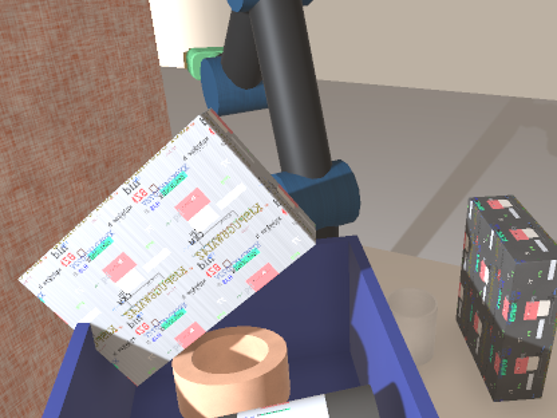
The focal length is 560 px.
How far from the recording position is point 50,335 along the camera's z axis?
0.94 metres

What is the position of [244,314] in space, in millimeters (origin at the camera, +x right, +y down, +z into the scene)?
(-42, 129, 684)

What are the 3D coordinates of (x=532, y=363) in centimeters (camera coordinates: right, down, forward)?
(28.6, 17.5, 60.1)

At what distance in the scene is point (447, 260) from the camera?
2.40 metres

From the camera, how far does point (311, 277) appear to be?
671 mm

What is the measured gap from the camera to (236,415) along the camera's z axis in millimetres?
463

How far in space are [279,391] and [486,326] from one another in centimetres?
27.3

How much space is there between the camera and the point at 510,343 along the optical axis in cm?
58.8

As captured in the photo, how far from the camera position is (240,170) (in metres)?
0.49

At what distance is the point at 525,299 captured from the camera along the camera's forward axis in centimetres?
56.3

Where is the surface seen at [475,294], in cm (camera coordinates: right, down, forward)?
(24.6, 10.6, 67.3)

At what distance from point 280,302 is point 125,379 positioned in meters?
0.20

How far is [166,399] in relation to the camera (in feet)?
2.21

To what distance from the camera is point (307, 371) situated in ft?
2.29
